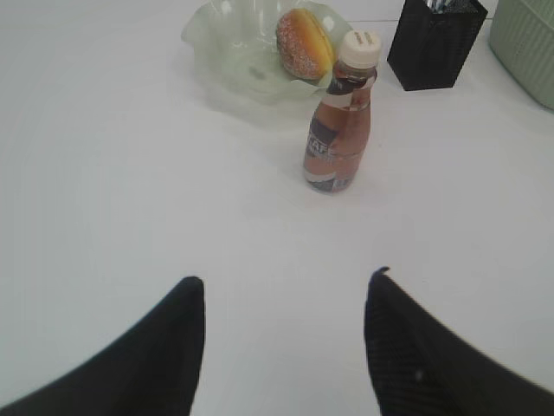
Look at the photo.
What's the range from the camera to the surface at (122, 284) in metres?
0.377
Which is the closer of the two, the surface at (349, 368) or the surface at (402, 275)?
surface at (349, 368)
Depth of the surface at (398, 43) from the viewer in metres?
0.579
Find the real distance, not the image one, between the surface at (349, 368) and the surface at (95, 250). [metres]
0.248
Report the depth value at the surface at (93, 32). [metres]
0.602
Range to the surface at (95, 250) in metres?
0.396
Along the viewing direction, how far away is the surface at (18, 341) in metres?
0.342
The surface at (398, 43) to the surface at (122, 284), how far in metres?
0.458
